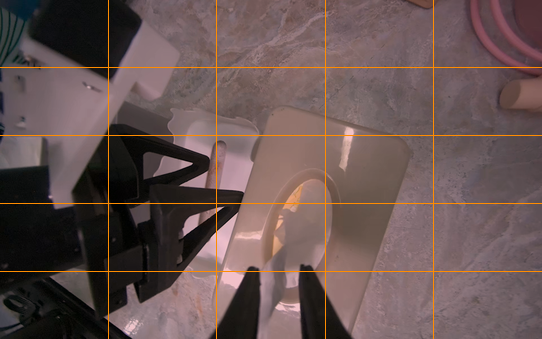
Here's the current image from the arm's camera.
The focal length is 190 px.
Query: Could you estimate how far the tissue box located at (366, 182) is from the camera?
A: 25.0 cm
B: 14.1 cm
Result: B
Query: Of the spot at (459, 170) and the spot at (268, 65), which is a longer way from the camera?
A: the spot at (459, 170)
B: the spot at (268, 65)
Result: B
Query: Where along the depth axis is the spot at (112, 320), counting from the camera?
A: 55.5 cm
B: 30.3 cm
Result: B
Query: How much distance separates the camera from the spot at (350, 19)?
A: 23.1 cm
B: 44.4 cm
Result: A
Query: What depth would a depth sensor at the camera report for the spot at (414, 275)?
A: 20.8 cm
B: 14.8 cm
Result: A
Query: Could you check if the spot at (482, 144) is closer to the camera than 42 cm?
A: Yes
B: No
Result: A
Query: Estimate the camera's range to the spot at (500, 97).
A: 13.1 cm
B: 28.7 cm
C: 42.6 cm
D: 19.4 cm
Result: D
